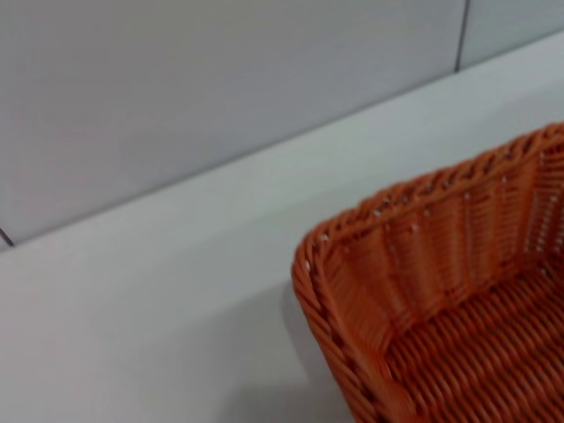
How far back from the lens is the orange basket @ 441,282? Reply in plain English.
About 0.398 metres from the camera.
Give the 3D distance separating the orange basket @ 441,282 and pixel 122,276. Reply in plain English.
I'd say 0.272 metres.
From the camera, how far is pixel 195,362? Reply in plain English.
Looks like 0.419 metres.
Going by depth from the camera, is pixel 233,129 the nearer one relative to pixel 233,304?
No.
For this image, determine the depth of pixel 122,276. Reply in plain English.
Approximately 0.482 metres.
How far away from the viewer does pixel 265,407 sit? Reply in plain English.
Approximately 0.391 metres.
